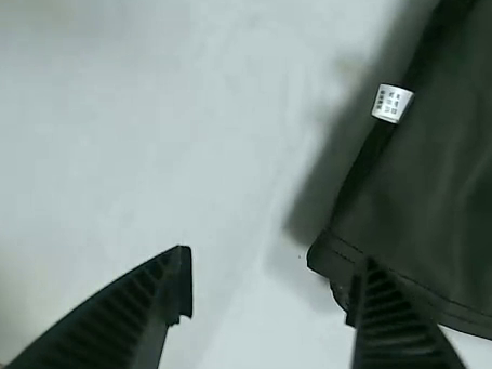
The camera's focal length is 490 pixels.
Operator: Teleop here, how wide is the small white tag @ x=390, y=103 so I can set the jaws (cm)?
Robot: approx. 1.4 cm
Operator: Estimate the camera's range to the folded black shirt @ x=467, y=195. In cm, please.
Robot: approx. 23.8 cm
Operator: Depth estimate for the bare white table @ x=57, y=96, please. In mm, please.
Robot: approx. 218 mm
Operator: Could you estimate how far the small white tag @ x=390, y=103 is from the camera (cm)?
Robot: approx. 21.1 cm
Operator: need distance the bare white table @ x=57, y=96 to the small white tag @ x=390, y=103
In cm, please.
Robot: approx. 14.6 cm
